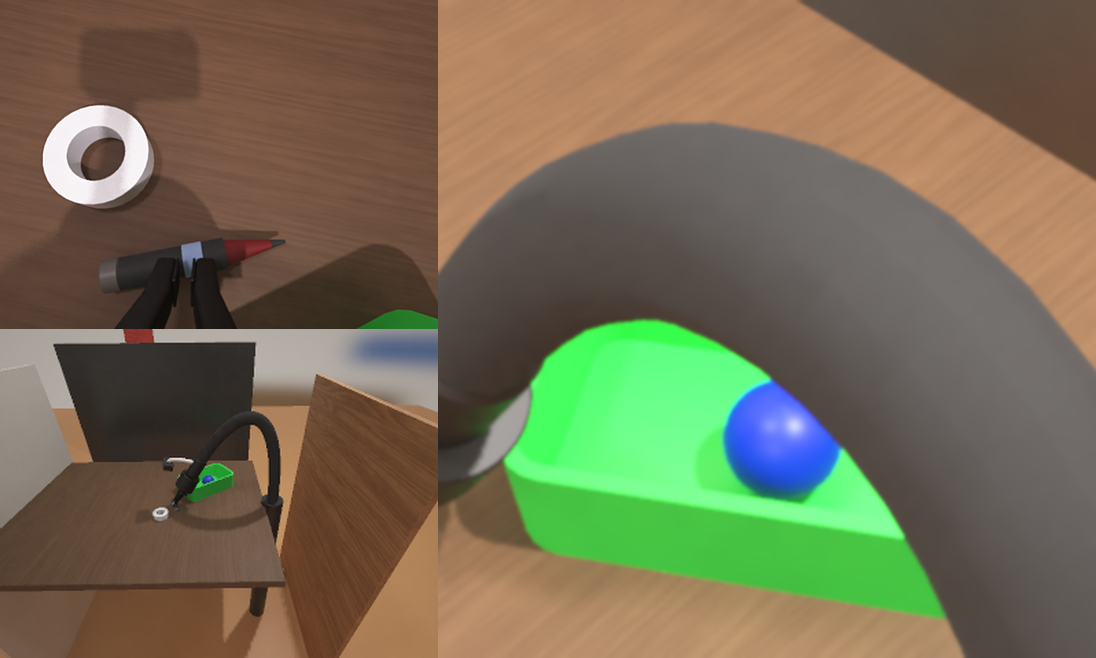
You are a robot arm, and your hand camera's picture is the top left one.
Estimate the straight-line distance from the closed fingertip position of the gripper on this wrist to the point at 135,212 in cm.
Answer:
5.0

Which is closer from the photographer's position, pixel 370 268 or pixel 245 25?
pixel 370 268

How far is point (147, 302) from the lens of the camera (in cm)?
11.4

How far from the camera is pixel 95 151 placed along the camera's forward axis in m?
0.183

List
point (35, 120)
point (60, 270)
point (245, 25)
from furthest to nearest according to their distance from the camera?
point (245, 25), point (35, 120), point (60, 270)

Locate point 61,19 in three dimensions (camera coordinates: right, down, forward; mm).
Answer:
(-111, -101, 206)

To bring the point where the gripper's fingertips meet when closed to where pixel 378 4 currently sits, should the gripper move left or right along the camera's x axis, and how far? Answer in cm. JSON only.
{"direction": "right", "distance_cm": 13.6}

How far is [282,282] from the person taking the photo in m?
0.167

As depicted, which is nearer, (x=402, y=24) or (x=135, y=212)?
(x=135, y=212)

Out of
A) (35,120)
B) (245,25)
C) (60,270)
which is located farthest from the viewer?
(245,25)

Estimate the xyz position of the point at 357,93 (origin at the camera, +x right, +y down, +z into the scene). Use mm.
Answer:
(95, -48, 201)

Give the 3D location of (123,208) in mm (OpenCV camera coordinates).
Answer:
(-57, 26, 174)

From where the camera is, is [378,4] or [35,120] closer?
[35,120]

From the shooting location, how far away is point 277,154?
0.615 feet

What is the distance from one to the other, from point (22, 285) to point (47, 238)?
1.05 inches

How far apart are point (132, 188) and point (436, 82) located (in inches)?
8.51

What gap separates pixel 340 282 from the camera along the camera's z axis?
169 mm

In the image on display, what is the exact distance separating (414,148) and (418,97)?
37mm

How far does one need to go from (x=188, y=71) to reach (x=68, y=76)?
0.079 m

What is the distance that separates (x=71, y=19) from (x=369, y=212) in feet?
0.775

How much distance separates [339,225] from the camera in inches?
6.98

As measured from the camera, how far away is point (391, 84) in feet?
0.671

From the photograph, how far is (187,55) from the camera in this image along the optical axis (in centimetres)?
20.3

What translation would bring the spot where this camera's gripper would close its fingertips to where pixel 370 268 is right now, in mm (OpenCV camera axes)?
(104, 8, 27)

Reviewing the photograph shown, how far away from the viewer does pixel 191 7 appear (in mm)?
214

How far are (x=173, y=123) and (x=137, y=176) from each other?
4.7cm
